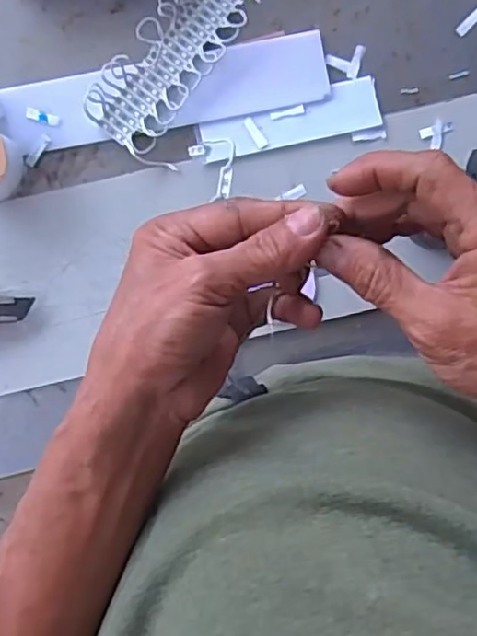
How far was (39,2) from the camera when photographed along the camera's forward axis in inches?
18.70

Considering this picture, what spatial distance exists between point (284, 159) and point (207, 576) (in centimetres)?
31.2

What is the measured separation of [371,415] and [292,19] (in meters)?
0.31

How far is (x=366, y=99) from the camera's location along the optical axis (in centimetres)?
48.4

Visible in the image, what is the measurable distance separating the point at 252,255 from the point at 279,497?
0.10 metres

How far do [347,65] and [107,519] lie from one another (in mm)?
361

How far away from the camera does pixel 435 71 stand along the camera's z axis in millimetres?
487

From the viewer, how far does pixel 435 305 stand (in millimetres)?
282

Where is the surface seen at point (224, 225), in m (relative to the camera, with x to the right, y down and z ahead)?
(-0.007, -0.044, 0.313)

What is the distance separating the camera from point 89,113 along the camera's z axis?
18.33 inches

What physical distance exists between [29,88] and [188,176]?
13.1cm

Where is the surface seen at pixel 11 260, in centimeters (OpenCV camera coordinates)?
(-16.5, -4.3, 48.0)

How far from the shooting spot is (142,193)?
480 millimetres

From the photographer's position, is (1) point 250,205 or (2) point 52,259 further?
(2) point 52,259

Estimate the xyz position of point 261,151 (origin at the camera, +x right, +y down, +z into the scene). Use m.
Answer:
(0.017, -0.123, 0.483)

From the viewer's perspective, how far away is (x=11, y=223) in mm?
480

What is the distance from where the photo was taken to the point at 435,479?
0.29 metres

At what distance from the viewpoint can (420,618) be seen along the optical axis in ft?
0.80

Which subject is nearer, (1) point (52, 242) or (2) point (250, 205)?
(2) point (250, 205)

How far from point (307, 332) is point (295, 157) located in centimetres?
13.2
